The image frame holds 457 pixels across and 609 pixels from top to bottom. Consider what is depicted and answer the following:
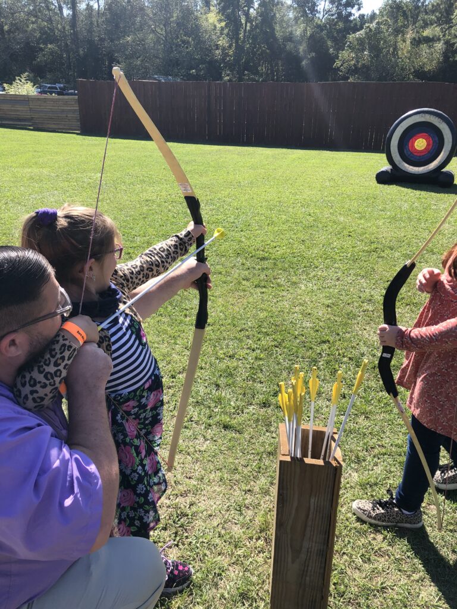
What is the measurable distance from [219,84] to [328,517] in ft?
54.0

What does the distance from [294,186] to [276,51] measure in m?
32.6

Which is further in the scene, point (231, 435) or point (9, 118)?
point (9, 118)

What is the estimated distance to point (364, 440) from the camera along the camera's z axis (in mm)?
2375

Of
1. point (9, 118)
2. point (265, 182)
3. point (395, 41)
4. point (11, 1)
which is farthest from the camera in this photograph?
point (11, 1)

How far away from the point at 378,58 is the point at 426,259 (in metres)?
31.7

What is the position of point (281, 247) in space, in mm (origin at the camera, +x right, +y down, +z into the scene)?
(575, -620, 4973)

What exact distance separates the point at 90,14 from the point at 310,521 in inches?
1830

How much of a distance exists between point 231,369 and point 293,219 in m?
3.47

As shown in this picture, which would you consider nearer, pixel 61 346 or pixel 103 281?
pixel 61 346

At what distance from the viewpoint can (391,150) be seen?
8086 mm

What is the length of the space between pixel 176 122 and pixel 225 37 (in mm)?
24744

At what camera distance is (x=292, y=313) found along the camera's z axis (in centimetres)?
365

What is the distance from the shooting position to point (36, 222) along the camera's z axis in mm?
1288

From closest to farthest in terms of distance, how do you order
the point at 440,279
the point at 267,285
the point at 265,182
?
the point at 440,279 → the point at 267,285 → the point at 265,182

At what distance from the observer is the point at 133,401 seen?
1457mm

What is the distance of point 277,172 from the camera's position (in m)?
9.45

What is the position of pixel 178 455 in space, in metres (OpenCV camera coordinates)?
(-0.25, 0.76, 2.28)

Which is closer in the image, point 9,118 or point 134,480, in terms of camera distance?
point 134,480

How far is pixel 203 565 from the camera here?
1.77m

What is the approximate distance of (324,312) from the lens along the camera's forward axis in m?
3.66

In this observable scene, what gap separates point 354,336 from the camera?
333cm

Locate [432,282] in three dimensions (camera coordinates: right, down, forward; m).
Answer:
(0.79, -0.09, 1.76)
